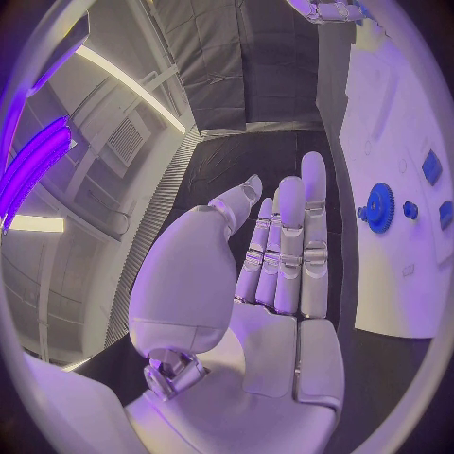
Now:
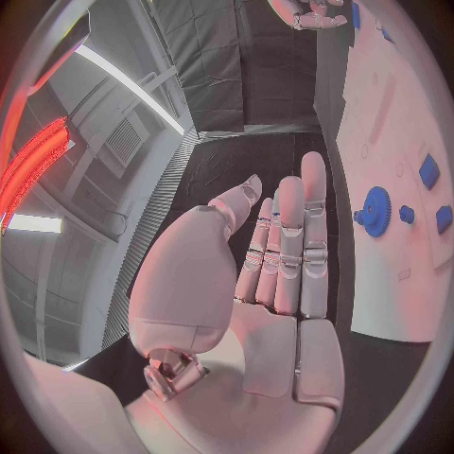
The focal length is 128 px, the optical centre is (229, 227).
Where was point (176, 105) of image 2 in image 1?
[177, 104]
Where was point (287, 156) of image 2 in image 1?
[289, 154]
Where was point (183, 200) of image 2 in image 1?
[186, 199]
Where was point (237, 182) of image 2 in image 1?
[238, 181]
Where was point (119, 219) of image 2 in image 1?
[122, 219]
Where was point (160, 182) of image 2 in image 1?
[162, 180]
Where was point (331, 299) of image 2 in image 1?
[334, 297]
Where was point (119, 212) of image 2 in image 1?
[122, 211]
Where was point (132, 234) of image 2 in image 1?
[135, 232]
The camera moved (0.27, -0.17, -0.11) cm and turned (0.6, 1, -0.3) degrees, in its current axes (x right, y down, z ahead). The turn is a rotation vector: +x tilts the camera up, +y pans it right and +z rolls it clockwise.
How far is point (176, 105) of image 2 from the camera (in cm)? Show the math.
Match in image 1: (177, 104)
Lens distortion: too large to triangulate
Depth: about 220.2 cm
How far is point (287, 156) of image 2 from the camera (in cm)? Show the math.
Match in image 1: (289, 154)
Lens distortion: too large to triangulate
Depth: about 85.7 cm
